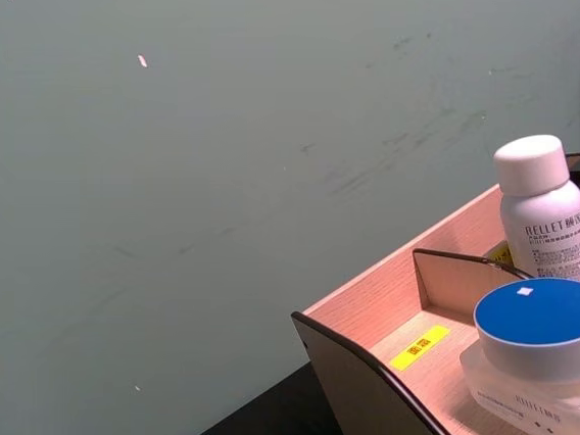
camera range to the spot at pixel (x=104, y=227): 367 mm
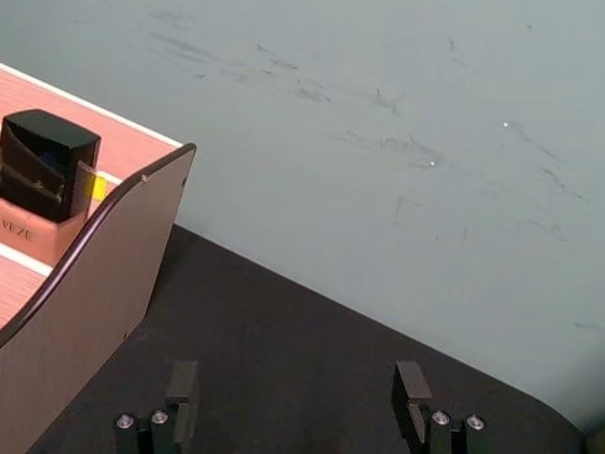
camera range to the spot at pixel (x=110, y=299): 259 mm
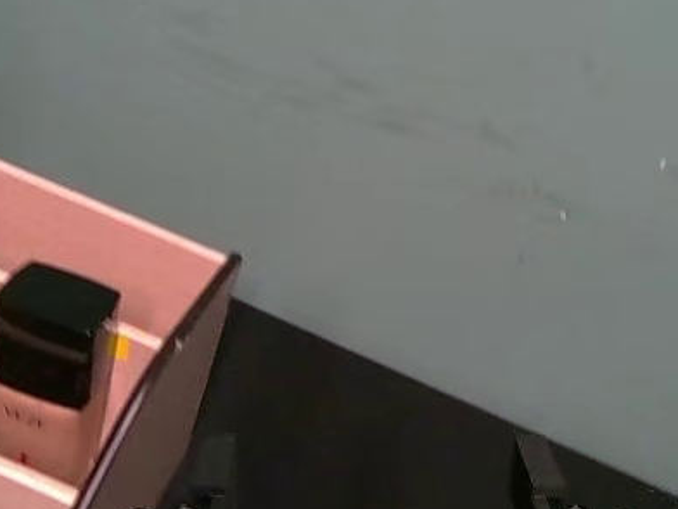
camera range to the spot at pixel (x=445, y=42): 393 mm
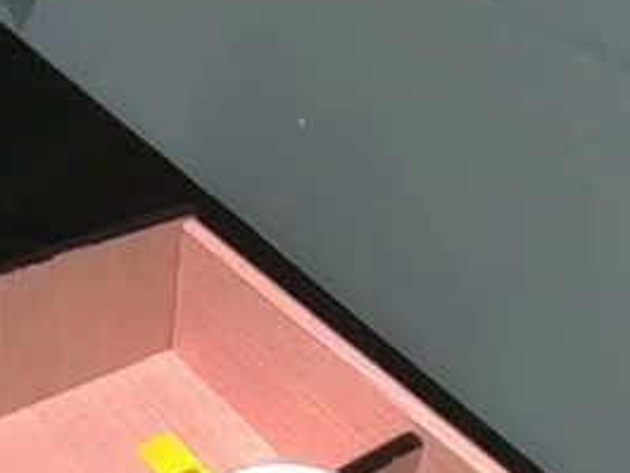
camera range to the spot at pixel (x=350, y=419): 259 mm
